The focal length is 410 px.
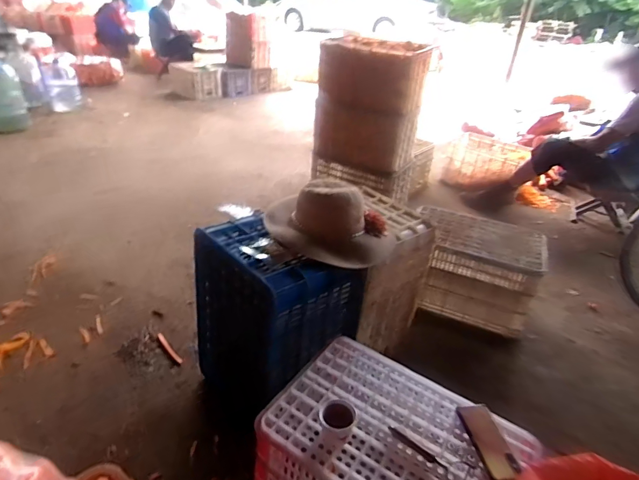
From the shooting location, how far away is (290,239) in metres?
0.919

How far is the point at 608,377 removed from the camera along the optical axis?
1465 millimetres

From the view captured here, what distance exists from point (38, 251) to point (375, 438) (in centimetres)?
167.6

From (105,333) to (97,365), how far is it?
13.1 cm

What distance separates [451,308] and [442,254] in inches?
8.30

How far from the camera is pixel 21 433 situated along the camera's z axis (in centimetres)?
102.6

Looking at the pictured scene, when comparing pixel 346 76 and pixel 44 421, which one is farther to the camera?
pixel 346 76

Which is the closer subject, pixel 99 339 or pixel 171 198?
pixel 99 339

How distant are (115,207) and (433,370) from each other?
1.746m

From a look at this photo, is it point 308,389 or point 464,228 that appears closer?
point 308,389

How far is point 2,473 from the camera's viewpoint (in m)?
0.492

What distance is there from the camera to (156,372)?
1245 mm

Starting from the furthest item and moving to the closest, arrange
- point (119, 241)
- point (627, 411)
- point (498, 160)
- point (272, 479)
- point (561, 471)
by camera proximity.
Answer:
1. point (498, 160)
2. point (119, 241)
3. point (627, 411)
4. point (272, 479)
5. point (561, 471)

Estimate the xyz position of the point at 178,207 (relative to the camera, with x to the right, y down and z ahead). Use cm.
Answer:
(-73.8, -17.0, 214.5)

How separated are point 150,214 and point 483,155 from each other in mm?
1999

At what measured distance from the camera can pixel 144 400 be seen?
1.167m

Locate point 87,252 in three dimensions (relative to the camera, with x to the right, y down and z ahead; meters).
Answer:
(-0.987, 0.054, 1.744)

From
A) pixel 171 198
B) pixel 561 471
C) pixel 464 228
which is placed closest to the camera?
pixel 561 471

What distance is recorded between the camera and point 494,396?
1314 millimetres

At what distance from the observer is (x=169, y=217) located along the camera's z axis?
2061 millimetres

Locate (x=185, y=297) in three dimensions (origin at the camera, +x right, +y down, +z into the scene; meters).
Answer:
(-0.505, 0.216, 1.549)

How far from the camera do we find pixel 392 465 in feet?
2.544

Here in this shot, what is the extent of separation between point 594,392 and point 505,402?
26.4 cm
